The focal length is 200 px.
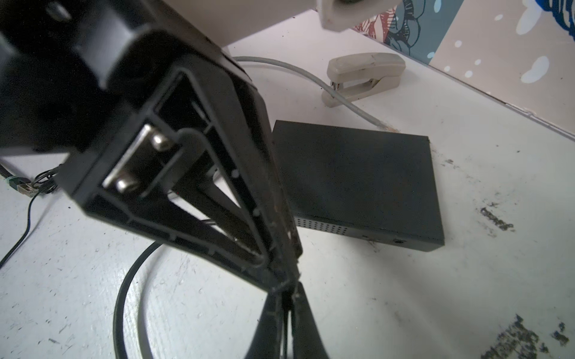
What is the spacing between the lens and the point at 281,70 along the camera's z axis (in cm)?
31.4

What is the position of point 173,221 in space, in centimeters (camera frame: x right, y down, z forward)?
(-4.5, 1.7, 7.9)

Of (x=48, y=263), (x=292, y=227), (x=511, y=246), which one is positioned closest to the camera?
(x=292, y=227)

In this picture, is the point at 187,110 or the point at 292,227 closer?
the point at 187,110

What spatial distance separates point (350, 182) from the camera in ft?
0.607

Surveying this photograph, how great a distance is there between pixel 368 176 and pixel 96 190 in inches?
7.20

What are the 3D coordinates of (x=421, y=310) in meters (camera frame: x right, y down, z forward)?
(0.104, 0.098, 0.156)

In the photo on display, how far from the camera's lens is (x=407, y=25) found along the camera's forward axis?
1.064 feet

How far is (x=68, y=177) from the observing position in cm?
6.9

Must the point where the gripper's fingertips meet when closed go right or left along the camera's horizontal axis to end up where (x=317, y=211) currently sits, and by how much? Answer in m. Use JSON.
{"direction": "right", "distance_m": 0.028}

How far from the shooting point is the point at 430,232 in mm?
159

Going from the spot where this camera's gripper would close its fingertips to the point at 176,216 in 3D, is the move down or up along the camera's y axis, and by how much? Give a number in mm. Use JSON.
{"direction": "up", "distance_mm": 35}

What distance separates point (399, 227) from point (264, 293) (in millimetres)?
122

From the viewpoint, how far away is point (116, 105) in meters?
0.062

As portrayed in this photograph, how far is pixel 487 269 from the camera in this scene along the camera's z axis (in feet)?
0.543

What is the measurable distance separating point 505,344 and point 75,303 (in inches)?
13.44

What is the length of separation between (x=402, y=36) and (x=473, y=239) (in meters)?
0.316

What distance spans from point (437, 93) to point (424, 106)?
3.1 cm

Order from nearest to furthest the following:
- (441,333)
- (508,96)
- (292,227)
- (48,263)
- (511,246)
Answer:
(292,227) → (441,333) → (511,246) → (48,263) → (508,96)

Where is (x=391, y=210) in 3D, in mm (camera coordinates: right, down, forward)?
(88, 27, 170)

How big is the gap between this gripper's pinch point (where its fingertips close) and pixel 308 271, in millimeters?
87

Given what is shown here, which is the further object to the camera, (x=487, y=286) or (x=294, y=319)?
(x=487, y=286)

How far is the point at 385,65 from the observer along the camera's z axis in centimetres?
24.4

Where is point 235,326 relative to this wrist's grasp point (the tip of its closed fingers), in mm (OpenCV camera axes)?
(-40, 61, 65)

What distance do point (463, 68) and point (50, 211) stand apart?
0.555 m

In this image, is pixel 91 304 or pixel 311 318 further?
pixel 91 304

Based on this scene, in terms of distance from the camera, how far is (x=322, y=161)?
198mm
